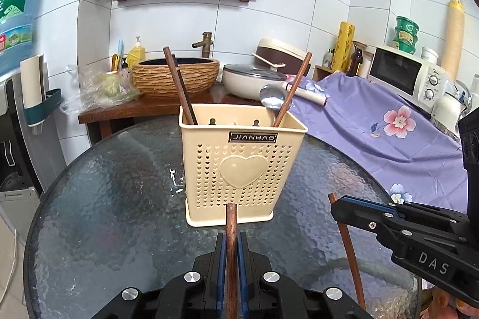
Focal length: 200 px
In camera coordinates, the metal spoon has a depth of 25.9cm.
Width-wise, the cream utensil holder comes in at 13.1cm.
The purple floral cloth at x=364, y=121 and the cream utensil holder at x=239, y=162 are 83.6cm apart.
